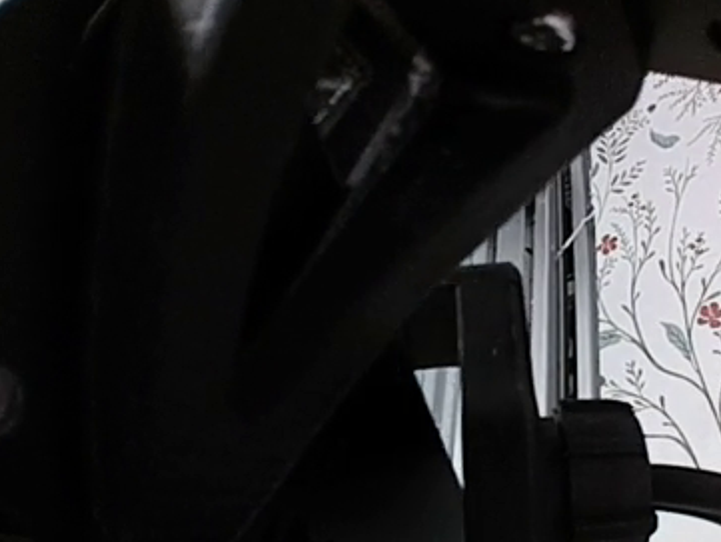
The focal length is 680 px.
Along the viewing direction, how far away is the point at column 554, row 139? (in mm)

74 millimeters

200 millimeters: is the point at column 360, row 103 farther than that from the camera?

no

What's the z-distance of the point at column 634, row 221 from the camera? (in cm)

39.3 centimeters

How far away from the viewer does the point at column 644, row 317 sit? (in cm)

34.7 centimeters

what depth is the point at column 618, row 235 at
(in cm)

39.6 centimeters

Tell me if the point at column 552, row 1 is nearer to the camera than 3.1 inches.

yes

